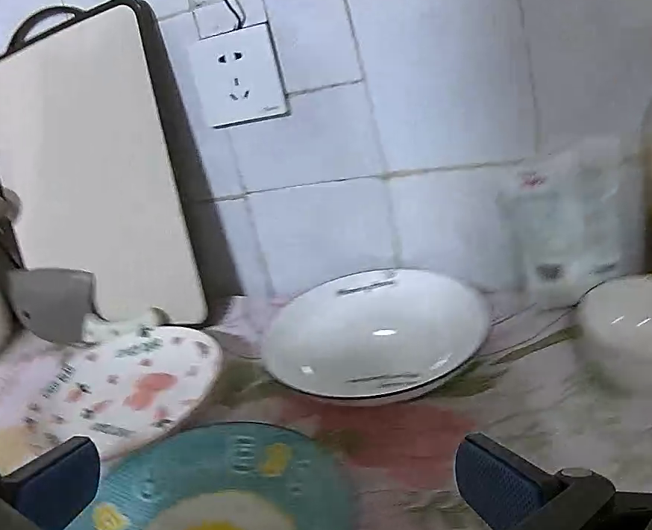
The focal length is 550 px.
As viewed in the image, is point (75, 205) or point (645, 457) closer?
point (645, 457)

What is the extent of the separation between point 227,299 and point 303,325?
131 millimetres

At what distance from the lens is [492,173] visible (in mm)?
500

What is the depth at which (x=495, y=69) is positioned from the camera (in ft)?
1.497

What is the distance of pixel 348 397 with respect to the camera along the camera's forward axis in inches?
15.58

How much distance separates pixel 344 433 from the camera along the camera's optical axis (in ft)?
1.330

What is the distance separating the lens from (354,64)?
0.488 meters

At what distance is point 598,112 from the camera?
17.50 inches

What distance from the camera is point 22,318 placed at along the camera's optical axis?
658 mm

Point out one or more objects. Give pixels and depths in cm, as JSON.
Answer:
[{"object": "deep white black-rimmed plate", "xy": [374, 332], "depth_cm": 52.2}, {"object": "pink bunny plate", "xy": [130, 388], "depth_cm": 50.8}]

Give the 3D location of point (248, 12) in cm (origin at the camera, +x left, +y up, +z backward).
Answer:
(6.8, 23.8, -48.6)

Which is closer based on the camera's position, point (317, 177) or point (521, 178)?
point (521, 178)

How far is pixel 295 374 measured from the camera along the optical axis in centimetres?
46.9

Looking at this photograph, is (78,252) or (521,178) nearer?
(521,178)

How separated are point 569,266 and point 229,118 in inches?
13.69

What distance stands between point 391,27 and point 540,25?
13.1cm

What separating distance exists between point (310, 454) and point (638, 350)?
0.869ft

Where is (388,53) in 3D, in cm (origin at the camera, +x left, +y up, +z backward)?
(-5.8, 18.9, -47.5)
